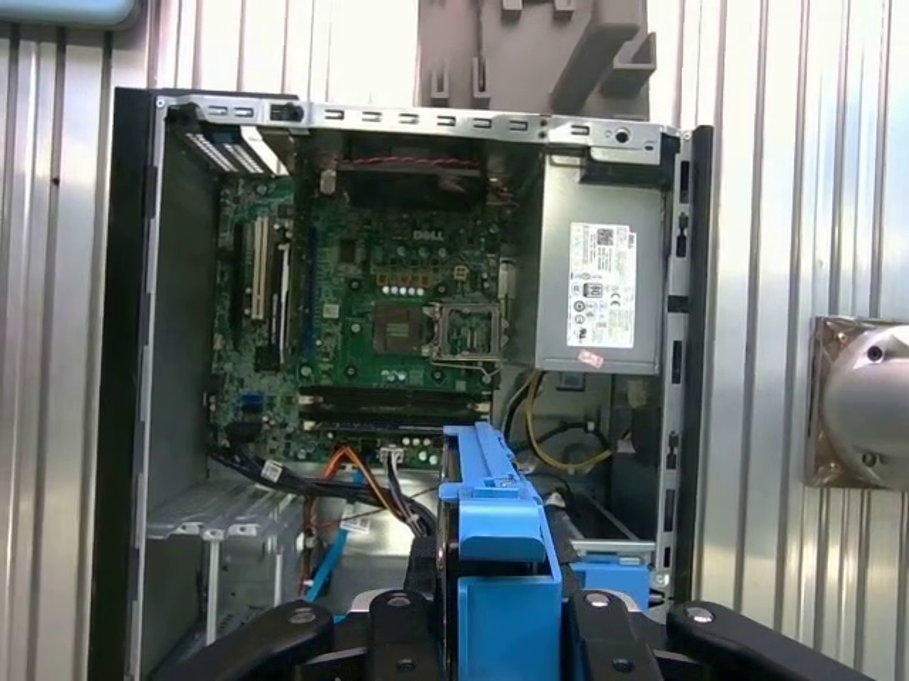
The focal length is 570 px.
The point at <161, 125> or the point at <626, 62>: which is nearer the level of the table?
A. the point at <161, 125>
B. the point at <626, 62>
B
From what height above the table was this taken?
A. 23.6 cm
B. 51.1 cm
B
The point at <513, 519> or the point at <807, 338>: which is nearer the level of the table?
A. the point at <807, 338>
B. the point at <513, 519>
A
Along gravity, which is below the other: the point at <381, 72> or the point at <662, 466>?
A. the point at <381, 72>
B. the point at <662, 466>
A
